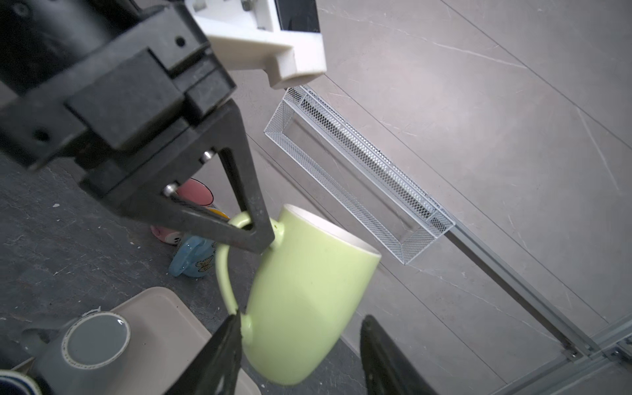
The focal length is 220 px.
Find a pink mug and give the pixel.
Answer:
[193,193]

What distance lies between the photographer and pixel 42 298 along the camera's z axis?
29.3 cm

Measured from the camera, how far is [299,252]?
13.9 centimetres

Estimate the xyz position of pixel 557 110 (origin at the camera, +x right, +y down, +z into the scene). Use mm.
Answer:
(536, -172, 465)

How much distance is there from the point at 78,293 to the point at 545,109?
0.907 meters

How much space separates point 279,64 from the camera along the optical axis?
12.7cm

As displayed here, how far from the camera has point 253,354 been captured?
14.8 cm

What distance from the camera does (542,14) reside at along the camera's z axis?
17.82 inches

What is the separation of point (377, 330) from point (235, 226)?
0.089 meters

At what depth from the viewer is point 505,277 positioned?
1.675 ft

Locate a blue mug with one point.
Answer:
(191,260)

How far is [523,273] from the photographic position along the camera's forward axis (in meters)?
0.522

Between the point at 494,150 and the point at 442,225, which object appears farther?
the point at 494,150

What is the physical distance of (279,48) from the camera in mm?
121

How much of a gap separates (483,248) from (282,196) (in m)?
0.517

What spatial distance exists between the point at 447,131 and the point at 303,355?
56.5 centimetres

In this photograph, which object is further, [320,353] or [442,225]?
[442,225]

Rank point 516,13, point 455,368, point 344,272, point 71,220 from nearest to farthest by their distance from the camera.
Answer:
point 344,272 < point 71,220 < point 516,13 < point 455,368

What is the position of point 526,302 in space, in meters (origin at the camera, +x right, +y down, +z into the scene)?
(0.537, 0.233, 0.528)
